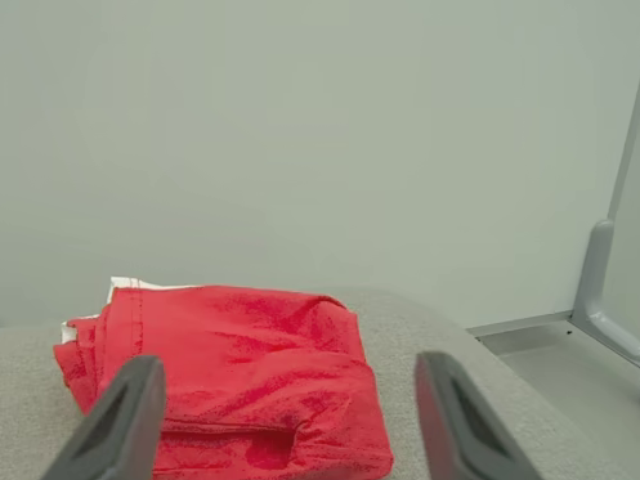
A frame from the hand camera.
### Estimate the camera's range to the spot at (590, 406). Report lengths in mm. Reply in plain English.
The camera sees the spot at (590, 406) at a depth of 1084 millimetres.

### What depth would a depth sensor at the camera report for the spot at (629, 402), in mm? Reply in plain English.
The depth of the spot at (629, 402) is 1109 millimetres.

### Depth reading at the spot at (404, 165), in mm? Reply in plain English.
In this image, the depth of the spot at (404, 165) is roughly 868 millimetres.

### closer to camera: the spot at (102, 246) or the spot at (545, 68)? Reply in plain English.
When the spot at (102, 246) and the spot at (545, 68) are compared by distance to the camera, the closer is the spot at (102, 246).

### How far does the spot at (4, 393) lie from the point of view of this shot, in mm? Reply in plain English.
Measured from the camera, the spot at (4, 393) is 352 millimetres away.

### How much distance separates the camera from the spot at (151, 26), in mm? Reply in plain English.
Relative to the camera, the spot at (151, 26) sits at a depth of 697 millimetres.

